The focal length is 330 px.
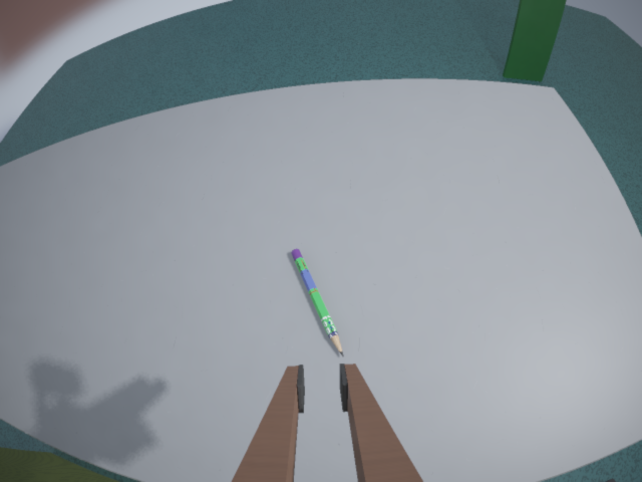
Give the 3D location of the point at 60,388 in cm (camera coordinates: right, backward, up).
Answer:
(-32.2, -28.8, -18.2)

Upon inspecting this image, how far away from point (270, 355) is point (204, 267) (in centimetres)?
12.8

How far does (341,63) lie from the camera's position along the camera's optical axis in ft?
7.183

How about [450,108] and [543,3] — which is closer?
[450,108]

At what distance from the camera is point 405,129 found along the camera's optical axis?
42.9cm

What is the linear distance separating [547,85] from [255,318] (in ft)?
8.906

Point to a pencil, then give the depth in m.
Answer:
(317, 299), 0.310 m

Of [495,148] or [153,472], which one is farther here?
[495,148]

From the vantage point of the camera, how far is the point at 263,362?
0.293 m

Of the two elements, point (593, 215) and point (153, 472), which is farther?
point (593, 215)

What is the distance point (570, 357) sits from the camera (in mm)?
250

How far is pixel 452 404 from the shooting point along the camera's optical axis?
0.825 feet

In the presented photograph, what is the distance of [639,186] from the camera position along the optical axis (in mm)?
1372

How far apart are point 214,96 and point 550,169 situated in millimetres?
2308

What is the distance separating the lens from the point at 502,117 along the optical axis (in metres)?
0.427

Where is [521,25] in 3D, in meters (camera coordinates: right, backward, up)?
(1.335, -1.577, 1.435)

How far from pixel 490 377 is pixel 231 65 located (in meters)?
2.801

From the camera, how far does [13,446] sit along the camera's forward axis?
0.988 m
